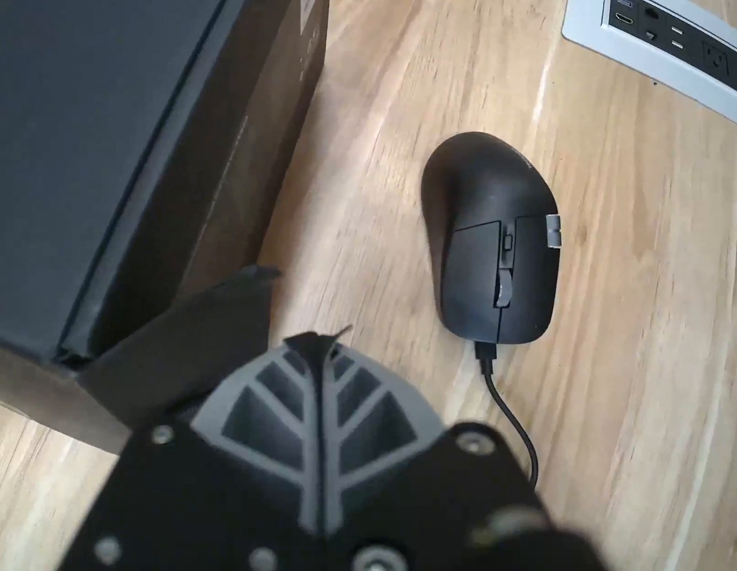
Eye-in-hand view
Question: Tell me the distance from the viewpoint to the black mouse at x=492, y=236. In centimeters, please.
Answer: 22.7

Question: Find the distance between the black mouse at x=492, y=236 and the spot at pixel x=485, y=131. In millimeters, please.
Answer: 95

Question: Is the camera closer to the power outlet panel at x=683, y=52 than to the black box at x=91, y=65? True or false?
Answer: false

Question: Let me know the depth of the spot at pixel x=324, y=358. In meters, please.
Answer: 0.103

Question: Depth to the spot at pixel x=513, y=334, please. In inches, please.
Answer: 9.2

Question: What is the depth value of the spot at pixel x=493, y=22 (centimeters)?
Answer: 30.6

